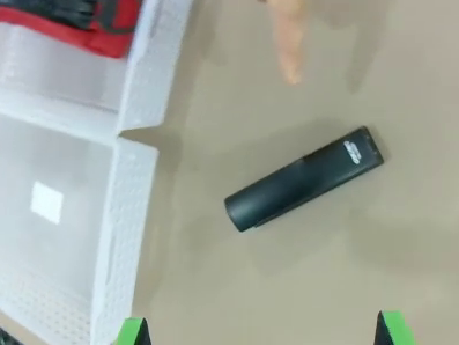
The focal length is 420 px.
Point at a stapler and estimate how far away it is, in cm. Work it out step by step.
Location: (303, 180)
Edges: (229, 218), (375, 143)
Span in the image = sqrt((375 - 229)^2 + (218 - 143)^2) = 164 px
Real span: about 11.6 cm
Distance = focal length * real span / span in the image = 420 * 11.6 / 164 = 29.7 cm
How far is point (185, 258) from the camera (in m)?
0.38
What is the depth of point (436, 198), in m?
0.30
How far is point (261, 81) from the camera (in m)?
0.34
